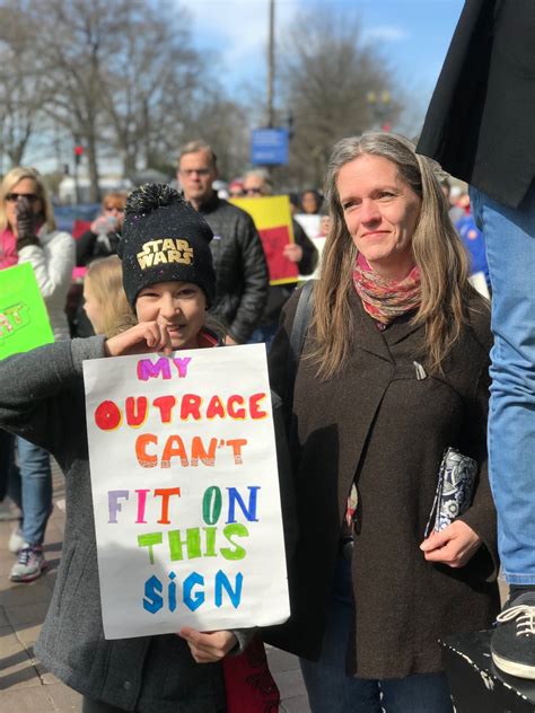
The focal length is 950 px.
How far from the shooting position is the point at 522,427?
6.62 feet

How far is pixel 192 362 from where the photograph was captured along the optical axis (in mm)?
2145

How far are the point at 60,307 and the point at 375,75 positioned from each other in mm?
49956

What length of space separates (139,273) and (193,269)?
0.13 m

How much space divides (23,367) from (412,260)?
3.23 ft

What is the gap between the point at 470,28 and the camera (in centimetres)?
195

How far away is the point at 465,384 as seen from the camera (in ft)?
7.57

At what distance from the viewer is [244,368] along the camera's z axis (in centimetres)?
216

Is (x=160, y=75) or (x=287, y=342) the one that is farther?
(x=160, y=75)

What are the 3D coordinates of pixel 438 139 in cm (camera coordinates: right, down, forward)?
(36, -46, 201)

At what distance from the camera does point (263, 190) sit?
29.8 ft

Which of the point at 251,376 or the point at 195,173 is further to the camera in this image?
the point at 195,173

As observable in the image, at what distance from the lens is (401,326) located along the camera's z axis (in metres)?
2.36

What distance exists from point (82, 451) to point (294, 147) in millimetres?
51448

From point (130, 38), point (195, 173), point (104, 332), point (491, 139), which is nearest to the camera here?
point (491, 139)

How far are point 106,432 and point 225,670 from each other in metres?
0.69

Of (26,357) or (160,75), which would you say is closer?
(26,357)

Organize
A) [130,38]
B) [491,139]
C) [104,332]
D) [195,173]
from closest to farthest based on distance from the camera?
[491,139] → [104,332] → [195,173] → [130,38]

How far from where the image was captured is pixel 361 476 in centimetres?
230

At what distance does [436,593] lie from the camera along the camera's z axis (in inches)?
89.4

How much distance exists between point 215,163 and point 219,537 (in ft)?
14.5

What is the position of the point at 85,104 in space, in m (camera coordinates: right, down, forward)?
(-8.81, -12.20, 46.09)

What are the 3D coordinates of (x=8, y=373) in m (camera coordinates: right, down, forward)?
(-0.58, 0.04, 2.13)
